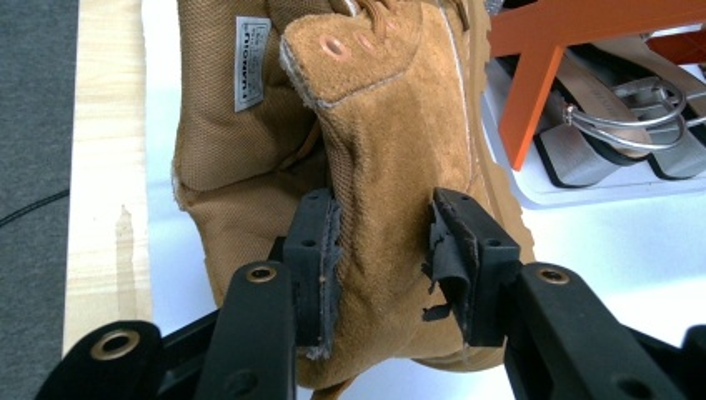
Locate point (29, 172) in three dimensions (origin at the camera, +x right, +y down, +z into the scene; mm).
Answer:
(-711, -61, 786)

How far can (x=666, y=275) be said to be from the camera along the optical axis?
29.9 centimetres

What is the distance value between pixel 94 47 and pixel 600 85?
15.35 inches

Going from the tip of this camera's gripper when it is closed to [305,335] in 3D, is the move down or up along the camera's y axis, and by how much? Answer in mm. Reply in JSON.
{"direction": "down", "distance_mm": 22}

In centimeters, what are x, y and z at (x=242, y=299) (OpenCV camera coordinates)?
(-2.0, 1.7, 6.4)

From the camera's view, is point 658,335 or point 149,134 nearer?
point 149,134

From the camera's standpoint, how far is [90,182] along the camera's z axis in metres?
0.232

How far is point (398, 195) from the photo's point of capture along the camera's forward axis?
9.8cm

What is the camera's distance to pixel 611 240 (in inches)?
11.70

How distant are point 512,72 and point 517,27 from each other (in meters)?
0.064

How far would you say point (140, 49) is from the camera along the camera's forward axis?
272mm

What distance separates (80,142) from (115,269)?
0.092m

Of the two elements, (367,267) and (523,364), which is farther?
(367,267)

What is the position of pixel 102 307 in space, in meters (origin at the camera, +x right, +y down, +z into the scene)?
(-0.146, 0.062, 0.208)

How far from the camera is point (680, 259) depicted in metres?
0.310

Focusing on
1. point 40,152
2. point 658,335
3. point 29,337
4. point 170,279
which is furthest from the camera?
point 40,152

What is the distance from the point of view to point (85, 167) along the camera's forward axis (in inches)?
9.26

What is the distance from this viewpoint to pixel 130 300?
0.699 ft

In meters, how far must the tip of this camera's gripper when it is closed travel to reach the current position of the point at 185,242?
0.153

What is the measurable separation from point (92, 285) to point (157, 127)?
0.348 ft

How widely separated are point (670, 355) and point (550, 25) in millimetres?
243

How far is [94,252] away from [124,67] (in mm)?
139

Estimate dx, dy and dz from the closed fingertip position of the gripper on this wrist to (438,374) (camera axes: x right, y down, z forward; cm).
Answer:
(4.4, 10.1, 11.0)

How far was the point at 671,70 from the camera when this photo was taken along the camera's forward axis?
327 millimetres

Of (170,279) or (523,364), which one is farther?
(170,279)

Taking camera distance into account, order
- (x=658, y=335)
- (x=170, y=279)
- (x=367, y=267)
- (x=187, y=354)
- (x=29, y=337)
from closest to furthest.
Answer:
(x=187, y=354), (x=367, y=267), (x=170, y=279), (x=658, y=335), (x=29, y=337)

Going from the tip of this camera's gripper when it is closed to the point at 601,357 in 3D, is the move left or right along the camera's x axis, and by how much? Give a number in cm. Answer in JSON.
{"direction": "right", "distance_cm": 2.5}
